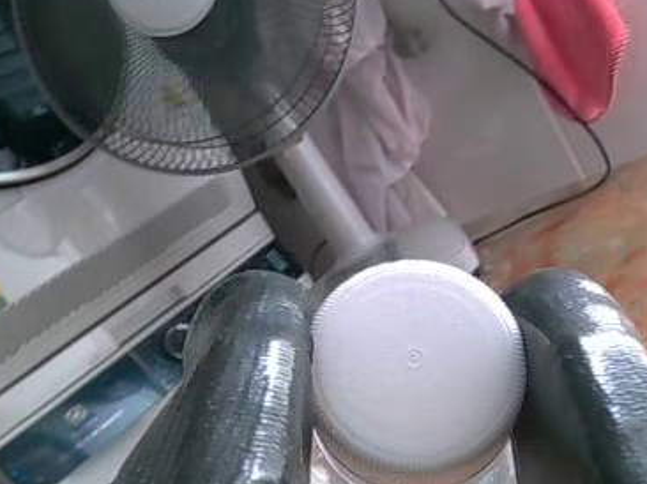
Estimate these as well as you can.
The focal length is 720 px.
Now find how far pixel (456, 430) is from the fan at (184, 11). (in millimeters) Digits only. 642
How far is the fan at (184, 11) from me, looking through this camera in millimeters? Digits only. 666
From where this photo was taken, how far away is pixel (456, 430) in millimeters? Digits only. 84
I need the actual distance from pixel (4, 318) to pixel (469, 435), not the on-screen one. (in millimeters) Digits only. 885
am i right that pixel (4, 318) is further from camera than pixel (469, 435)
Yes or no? yes
